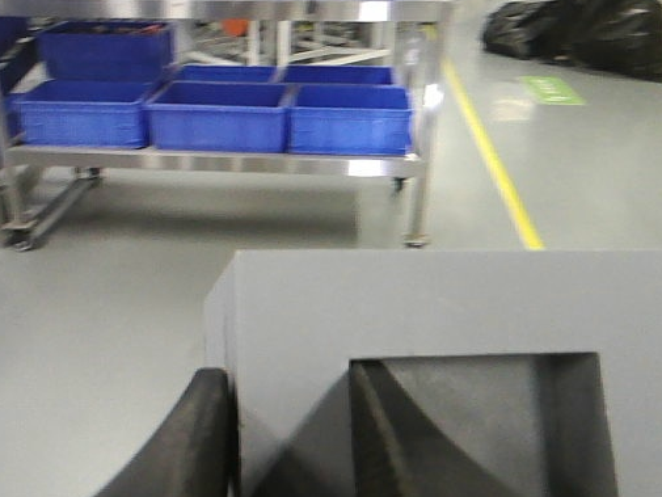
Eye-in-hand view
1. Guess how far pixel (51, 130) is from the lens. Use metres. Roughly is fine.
2.15 m.
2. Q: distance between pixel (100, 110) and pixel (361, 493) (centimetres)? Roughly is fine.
221 cm.
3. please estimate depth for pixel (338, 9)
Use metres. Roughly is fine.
1.91 m.
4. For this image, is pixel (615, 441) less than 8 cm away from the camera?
No.
